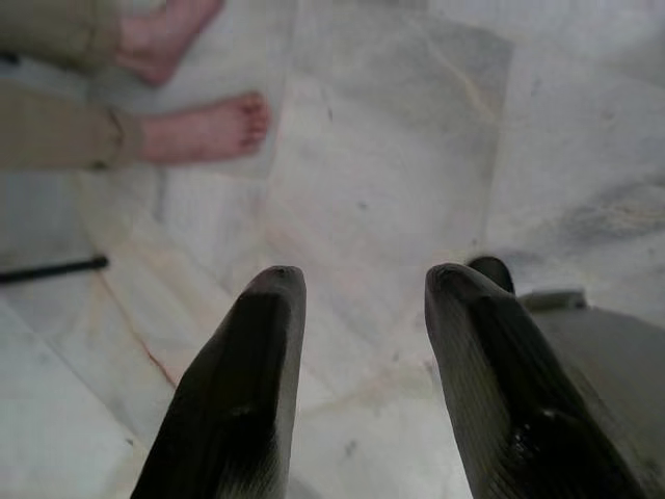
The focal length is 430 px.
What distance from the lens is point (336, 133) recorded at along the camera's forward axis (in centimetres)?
65.0

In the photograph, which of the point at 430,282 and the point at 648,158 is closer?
the point at 430,282

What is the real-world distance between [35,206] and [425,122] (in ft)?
2.60

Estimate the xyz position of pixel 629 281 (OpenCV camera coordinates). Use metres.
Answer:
(0.401, 0.047, 0.571)

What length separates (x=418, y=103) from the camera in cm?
62.1

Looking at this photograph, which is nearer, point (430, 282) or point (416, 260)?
point (430, 282)

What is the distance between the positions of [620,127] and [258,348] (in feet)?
2.19

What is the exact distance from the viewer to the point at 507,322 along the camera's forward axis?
0.226 feet

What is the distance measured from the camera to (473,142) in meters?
0.61

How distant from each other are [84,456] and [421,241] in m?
0.78

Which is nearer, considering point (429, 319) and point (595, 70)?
point (429, 319)

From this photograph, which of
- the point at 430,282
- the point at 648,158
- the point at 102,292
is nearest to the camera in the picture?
the point at 430,282

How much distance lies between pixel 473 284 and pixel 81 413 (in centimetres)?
95.9

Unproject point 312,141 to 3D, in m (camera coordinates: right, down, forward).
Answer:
(-0.039, -0.166, 0.660)

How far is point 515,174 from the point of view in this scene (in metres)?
0.59

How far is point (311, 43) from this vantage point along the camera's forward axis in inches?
25.79

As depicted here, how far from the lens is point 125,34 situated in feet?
1.99

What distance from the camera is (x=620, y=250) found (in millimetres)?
572

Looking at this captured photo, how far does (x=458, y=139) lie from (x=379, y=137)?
0.381ft

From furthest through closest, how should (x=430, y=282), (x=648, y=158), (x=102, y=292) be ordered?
1. (x=102, y=292)
2. (x=648, y=158)
3. (x=430, y=282)

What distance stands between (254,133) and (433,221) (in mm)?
314

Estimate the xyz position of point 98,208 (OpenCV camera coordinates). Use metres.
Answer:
(-0.464, -0.075, 0.807)

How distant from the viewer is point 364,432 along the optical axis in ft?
2.15
